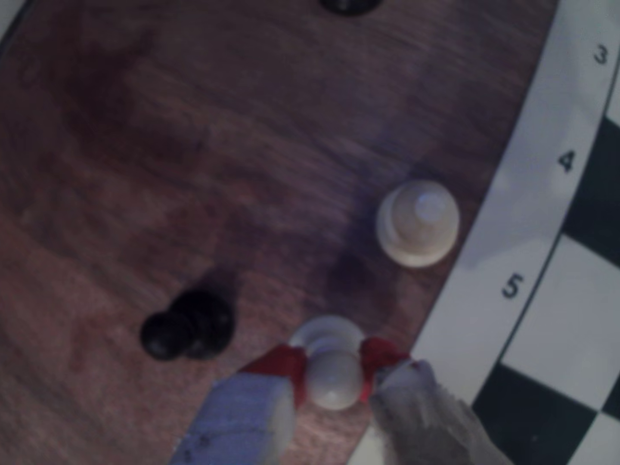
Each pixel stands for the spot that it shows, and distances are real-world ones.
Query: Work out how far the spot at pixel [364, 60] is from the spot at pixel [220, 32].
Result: 4.2 centimeters
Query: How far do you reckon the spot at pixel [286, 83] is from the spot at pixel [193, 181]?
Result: 3.6 centimeters
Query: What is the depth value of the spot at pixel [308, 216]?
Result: 13.4 centimeters
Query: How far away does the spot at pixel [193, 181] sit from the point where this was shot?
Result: 13.9 centimeters
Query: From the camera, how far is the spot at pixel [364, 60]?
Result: 13.4 centimeters
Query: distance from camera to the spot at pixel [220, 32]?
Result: 14.0 centimeters
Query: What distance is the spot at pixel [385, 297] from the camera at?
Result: 13.1 centimeters
